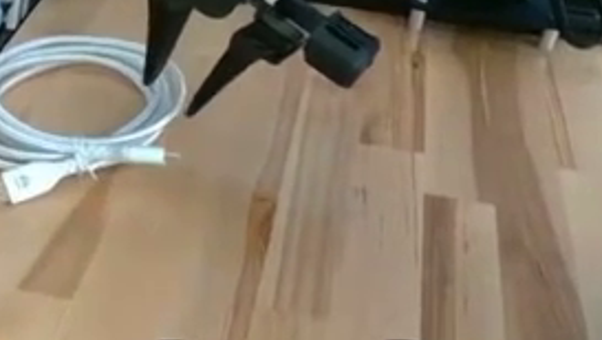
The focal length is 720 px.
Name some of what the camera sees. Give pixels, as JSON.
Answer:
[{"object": "cable", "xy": [71, 109]}]

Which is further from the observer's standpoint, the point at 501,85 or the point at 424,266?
the point at 501,85

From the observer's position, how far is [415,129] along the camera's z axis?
0.515 m

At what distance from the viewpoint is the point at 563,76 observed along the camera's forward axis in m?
0.590

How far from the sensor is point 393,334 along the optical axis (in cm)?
37.4

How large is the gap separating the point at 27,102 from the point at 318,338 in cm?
26.7

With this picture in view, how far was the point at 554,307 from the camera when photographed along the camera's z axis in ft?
1.320

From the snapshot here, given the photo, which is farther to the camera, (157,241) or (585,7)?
(585,7)

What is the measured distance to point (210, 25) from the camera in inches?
23.33

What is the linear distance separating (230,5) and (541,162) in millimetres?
258

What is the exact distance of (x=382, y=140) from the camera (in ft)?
1.639

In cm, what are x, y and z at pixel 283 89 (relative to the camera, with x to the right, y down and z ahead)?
(-1.5, -5.8, 53.2)

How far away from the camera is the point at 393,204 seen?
0.452 meters

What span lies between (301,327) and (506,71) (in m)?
0.311

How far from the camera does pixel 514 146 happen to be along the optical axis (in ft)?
1.681

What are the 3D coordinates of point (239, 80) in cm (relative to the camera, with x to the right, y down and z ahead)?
(-4.7, -6.5, 53.6)

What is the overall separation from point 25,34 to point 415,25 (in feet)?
1.029

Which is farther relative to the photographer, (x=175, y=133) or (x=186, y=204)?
(x=175, y=133)
